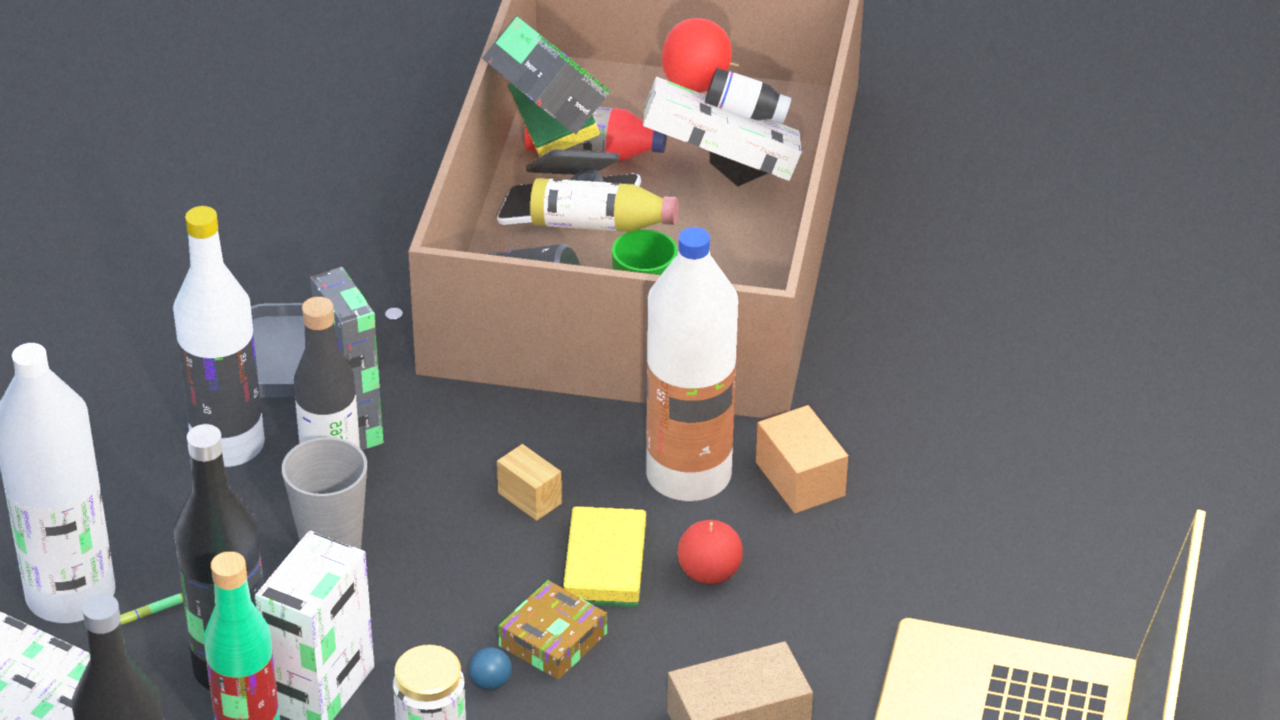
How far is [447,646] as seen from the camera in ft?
9.440

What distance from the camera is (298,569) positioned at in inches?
107.59

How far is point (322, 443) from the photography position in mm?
2930

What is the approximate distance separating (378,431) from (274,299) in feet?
0.873

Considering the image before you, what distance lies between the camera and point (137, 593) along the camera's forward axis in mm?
2927

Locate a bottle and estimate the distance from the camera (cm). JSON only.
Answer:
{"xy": [598, 206], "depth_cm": 317.6}

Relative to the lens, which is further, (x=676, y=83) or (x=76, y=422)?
(x=676, y=83)

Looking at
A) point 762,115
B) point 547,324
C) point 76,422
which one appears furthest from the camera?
point 762,115

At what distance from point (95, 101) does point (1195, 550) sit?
1.508 metres

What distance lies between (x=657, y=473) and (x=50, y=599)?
617 millimetres

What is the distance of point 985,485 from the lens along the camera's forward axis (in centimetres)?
304.9

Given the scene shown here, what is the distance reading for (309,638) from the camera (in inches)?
106.74

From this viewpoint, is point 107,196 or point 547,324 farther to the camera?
point 107,196

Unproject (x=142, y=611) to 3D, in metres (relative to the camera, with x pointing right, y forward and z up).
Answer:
(-0.485, 2.897, -0.245)

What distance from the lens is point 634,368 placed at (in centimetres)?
310.9

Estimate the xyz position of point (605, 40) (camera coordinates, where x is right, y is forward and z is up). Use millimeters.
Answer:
(-41, 3571, 384)

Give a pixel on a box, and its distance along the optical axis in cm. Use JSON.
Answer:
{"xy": [722, 129], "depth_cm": 328.9}

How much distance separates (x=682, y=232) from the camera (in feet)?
9.385

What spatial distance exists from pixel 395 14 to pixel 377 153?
11.00 inches
